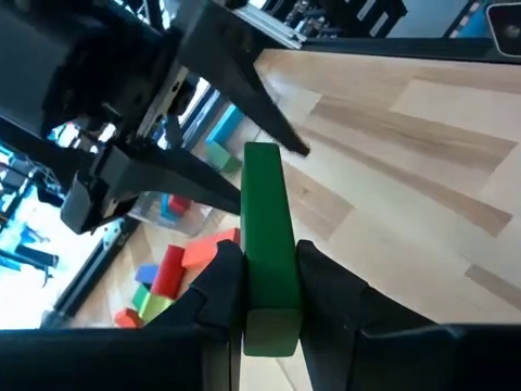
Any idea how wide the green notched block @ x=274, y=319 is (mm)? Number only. 14
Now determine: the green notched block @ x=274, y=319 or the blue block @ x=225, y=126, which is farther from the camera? blue block
